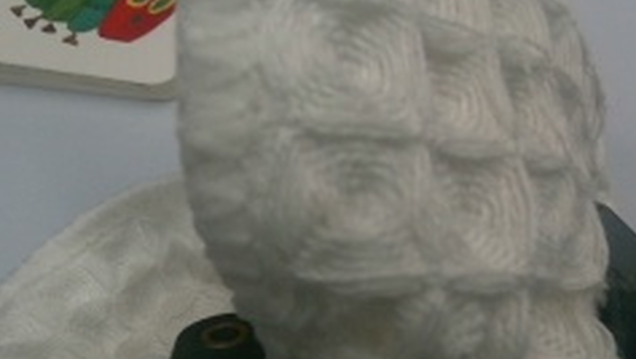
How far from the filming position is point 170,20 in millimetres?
243

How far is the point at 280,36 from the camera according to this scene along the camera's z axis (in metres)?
0.061

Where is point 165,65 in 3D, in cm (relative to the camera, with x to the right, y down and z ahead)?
(-5.7, -4.3, 23.2)

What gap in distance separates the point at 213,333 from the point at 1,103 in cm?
20.8

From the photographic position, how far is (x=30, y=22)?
0.819ft

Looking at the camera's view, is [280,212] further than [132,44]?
No

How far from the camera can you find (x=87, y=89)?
0.802 feet

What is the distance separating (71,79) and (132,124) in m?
0.031

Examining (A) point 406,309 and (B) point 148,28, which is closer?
(A) point 406,309

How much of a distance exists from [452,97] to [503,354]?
29 mm

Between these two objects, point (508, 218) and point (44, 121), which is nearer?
point (508, 218)

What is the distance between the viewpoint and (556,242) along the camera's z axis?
6.8 centimetres

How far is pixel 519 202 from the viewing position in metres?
0.064

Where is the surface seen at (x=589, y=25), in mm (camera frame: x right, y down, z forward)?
(113, -65, 233)

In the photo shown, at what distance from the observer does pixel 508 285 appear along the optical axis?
61 mm

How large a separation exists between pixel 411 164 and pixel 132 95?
0.650 feet

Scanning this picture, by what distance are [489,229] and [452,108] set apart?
14 mm

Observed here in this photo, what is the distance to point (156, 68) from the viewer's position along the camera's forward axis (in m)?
0.232

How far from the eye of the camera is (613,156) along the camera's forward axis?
0.197m

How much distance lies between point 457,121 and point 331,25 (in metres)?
0.017

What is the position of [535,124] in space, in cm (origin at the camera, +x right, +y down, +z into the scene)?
(2.7, -0.7, 7.0)
